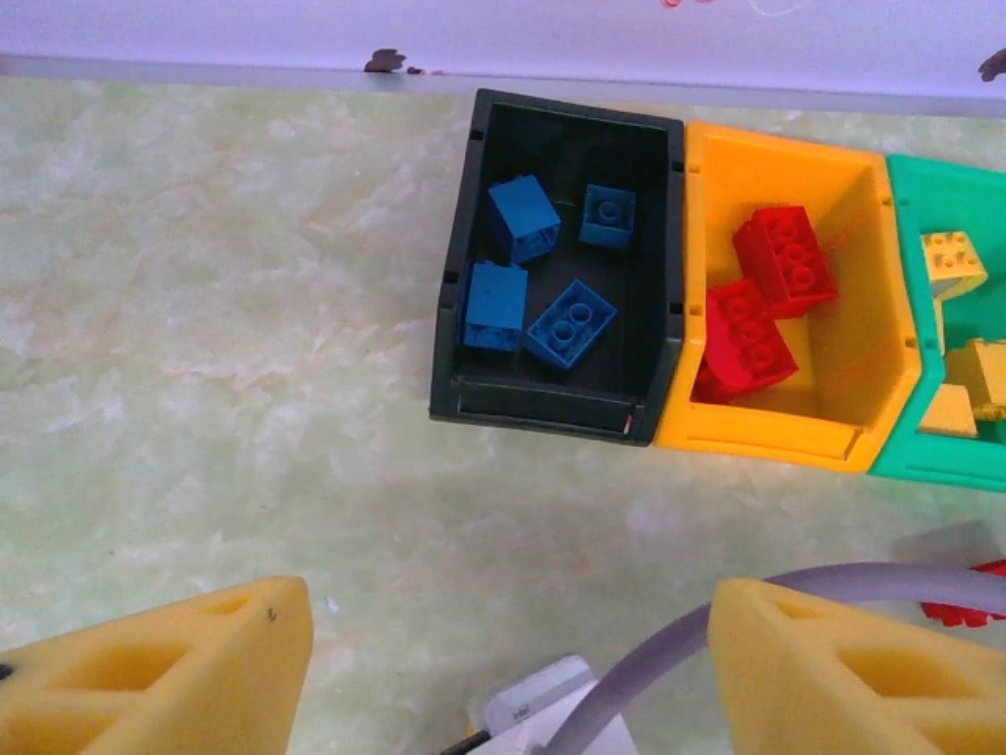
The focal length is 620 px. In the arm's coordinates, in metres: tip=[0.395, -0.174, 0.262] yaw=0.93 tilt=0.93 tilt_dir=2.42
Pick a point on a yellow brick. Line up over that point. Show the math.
Yellow brick: pixel (976, 365)
Where the gripper would land: (456, 624)
Offset right in the picture ~ 0.302 m
Offset up in the picture ~ 0.148 m
Picture right, in the arm's axes = (cos(yaw), sin(yaw)) = (cos(0.93), sin(0.93)) = (0.598, 0.802)
Picture up, in the arm's axes = (-sin(yaw), cos(yaw)) = (-0.802, 0.598)
Move = offset right * picture right + offset up * picture up = 0.302 * (0.598, 0.802) + 0.148 * (-0.802, 0.598) = (0.062, 0.331) m
Goal = tip + move = (0.395, -0.174) + (0.062, 0.331) = (0.457, 0.157) m
Length of the move = sqrt(0.062**2 + 0.331**2) = 0.337 m
Lined up to begin with (within 0.02 m)? 0.337 >= 0.02, so no
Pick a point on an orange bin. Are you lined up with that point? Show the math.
Orange bin: pixel (829, 417)
Where the gripper would land: (456, 624)
Offset right in the picture ~ 0.213 m
Offset up in the picture ~ 0.116 m
Picture right, in the arm's axes = (cos(yaw), sin(yaw)) = (cos(0.93), sin(0.93)) = (0.598, 0.802)
Picture up, in the arm's axes = (-sin(yaw), cos(yaw)) = (-0.802, 0.598)
Move = offset right * picture right + offset up * picture up = 0.213 * (0.598, 0.802) + 0.116 * (-0.802, 0.598) = (0.034, 0.240) m
Goal = tip + move = (0.395, -0.174) + (0.034, 0.240) = (0.429, 0.066) m
Length of the move = sqrt(0.034**2 + 0.240**2) = 0.242 m
Lined up (within 0.02 m)? 0.242 >= 0.02, so no
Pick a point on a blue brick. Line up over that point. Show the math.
Blue brick: pixel (568, 329)
Where the gripper would land: (456, 624)
Offset right in the picture ~ 0.056 m
Offset up in the picture ~ 0.159 m
Picture right, in the arm's axes = (cos(yaw), sin(yaw)) = (cos(0.93), sin(0.93)) = (0.598, 0.802)
Picture up, in the arm's axes = (-sin(yaw), cos(yaw)) = (-0.802, 0.598)
Move = offset right * picture right + offset up * picture up = 0.056 * (0.598, 0.802) + 0.159 * (-0.802, 0.598) = (-0.094, 0.140) m
Goal = tip + move = (0.395, -0.174) + (-0.094, 0.140) = (0.301, -0.034) m
Length of the move = sqrt((-0.094)**2 + 0.140**2) = 0.169 m
Lined up to begin with (within 0.02 m)? 0.169 >= 0.02, so no
